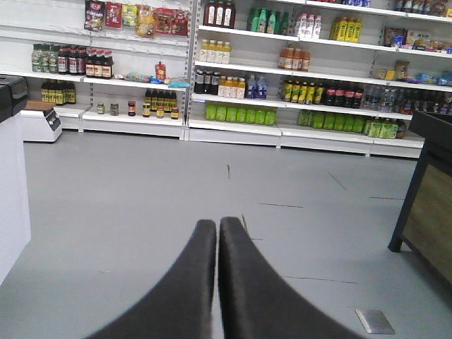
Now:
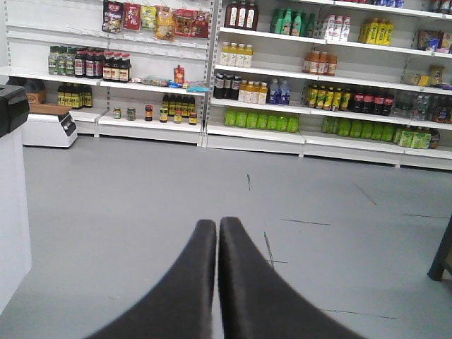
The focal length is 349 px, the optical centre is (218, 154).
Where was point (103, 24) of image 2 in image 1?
[85, 22]
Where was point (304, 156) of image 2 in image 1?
[281, 147]
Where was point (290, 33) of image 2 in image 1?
[265, 31]
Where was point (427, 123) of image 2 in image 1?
[394, 114]
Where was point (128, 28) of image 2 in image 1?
[110, 26]
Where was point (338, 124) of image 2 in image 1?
[312, 117]
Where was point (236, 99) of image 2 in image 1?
[216, 94]
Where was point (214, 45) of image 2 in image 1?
[194, 42]
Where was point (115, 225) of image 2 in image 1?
[103, 211]
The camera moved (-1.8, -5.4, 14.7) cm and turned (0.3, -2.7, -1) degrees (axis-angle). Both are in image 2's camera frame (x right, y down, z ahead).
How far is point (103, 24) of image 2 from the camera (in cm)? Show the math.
In image 1: (85, 22)
Lens distortion: small
Corrected for the turn = (85, 22) rotated by (-0.3, 2.7, 1) degrees = (106, 24)
Parallax in x = 106 - 103 = 3 px, too small to triangulate
Estimated depth ≈ 302.0 cm
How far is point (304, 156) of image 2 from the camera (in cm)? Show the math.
In image 1: (281, 147)
Lens distortion: small
Corrected for the turn = (281, 147) rotated by (-0.3, 2.7, 1) degrees = (298, 150)
Parallax in x = 298 - 304 = -6 px, too small to triangulate
Estimated depth ≈ 316.9 cm
